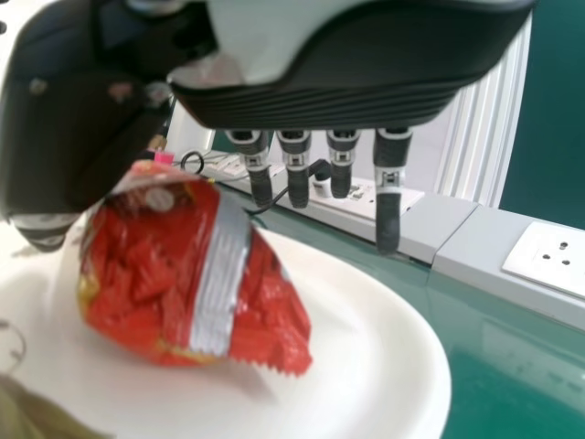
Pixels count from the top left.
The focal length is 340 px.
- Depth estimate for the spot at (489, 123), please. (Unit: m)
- ~0.383 m
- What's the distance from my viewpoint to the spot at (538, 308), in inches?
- ~10.5 in
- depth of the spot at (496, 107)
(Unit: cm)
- ~37.3 cm
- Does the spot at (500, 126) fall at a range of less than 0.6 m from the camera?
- Yes
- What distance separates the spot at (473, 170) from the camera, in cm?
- ~40.5 cm
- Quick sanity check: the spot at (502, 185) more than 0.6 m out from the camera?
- No
